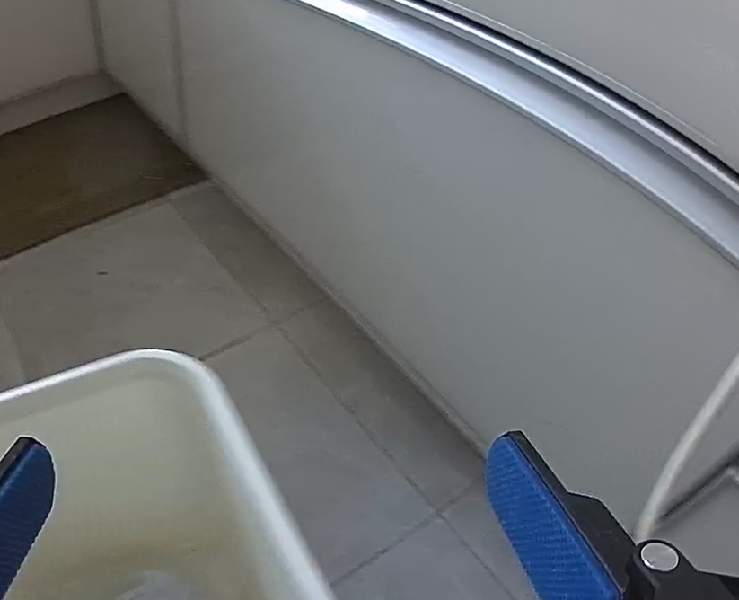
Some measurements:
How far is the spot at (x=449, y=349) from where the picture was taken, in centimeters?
Roughly 46.4 centimeters.
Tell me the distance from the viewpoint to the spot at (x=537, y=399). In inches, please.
About 15.7 inches from the camera.
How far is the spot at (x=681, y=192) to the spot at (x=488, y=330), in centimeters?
Around 19.5 centimeters, point to point.
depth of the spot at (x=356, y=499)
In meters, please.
Estimated at 0.521 meters.
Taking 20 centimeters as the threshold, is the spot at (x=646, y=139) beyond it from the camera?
yes
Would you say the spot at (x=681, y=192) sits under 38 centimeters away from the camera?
yes
